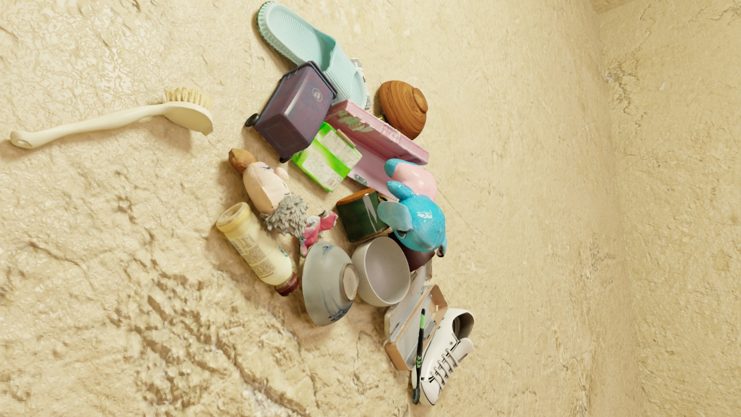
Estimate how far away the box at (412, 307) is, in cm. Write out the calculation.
Edge pixels: (430, 261), (400, 370)
Real span ≈ 23.8 cm
Span in the image = sqrt((430 - 400)^2 + (370 - 261)^2) = 113 px
Focal length ≈ 530 px
Distance from the camera = focal length * real span / span in the image = 530 * 23.8 / 113 = 111.6 cm
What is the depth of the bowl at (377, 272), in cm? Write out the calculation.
Edge pixels: (380, 236), (380, 307)
Real span ≈ 13.6 cm
Span in the image = 307 - 236 = 71 px
Distance from the camera = focal length * real span / span in the image = 530 * 13.6 / 71 = 101.5 cm
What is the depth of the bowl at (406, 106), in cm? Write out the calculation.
Edge pixels: (406, 82), (406, 137)
Real span ≈ 12.4 cm
Span in the image = 137 - 82 = 55 px
Distance from the camera = focal length * real span / span in the image = 530 * 12.4 / 55 = 119.5 cm
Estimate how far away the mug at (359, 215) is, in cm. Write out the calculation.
Edge pixels: (338, 215), (387, 199)
Real span ≈ 10.0 cm
Span in the image = sqrt((387 - 338)^2 + (215 - 199)^2) = 52 px
Distance from the camera = focal length * real span / span in the image = 530 * 10.0 / 52 = 101.9 cm
